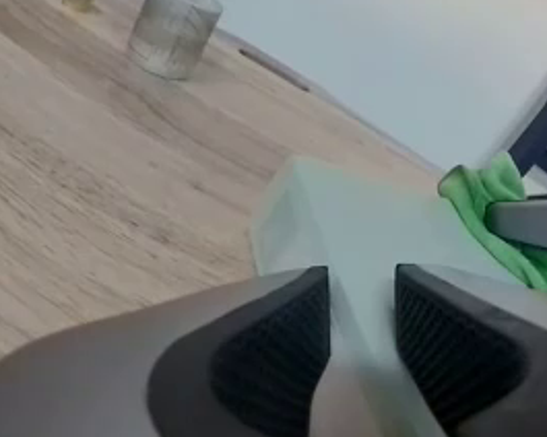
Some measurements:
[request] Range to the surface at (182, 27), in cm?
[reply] 23.1 cm
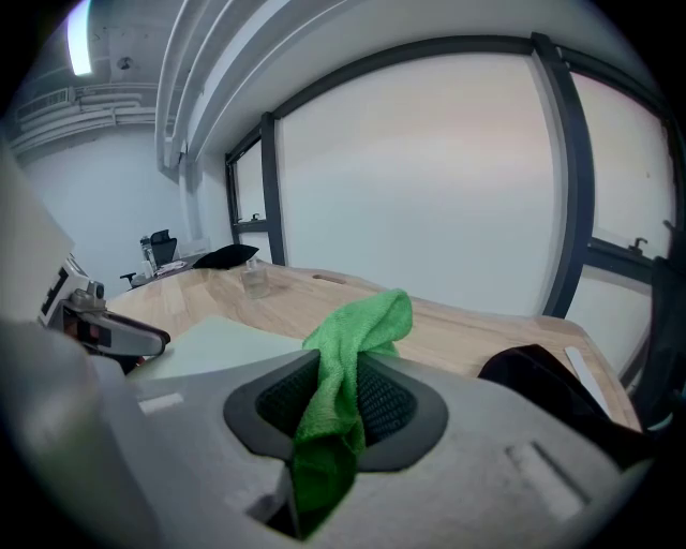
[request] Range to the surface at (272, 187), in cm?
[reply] 107.6 cm
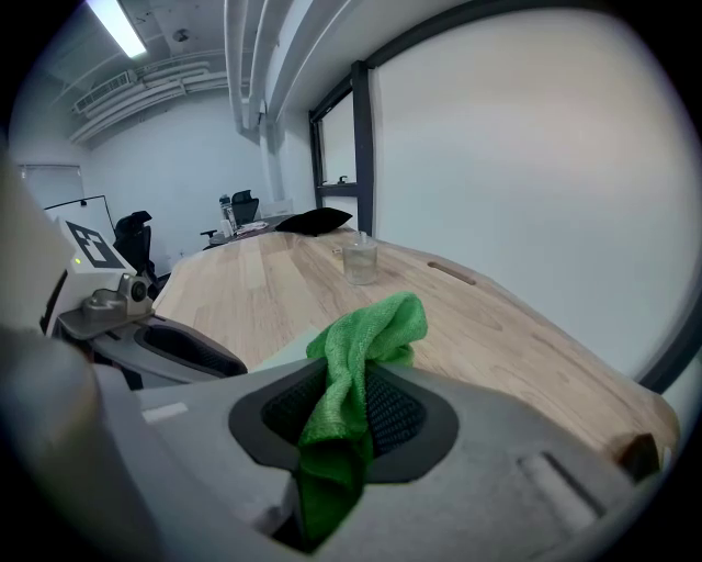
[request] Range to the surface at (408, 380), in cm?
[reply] 7.2 cm
